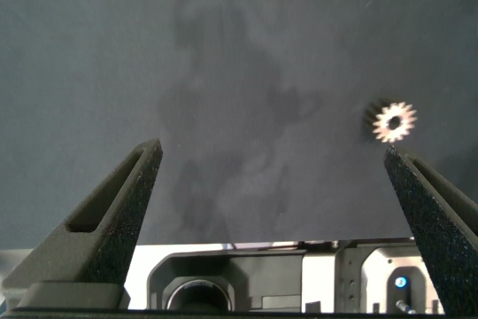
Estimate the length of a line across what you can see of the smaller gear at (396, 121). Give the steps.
Actual size: about 4.5 cm
Edge pixels: (366, 121), (413, 121)
Size in pixels = 413 - 366 = 47 px
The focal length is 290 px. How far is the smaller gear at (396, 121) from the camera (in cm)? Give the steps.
Depth = focal length * actual size / size in pixels = 290 * 4.5 / 47 = 27.8 cm
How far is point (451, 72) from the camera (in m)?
0.291
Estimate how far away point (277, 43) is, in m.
0.263
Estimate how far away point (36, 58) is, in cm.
24.9
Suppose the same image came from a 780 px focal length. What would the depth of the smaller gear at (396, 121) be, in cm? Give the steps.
Depth = focal length * actual size / size in pixels = 780 * 4.5 / 47 = 74.7 cm
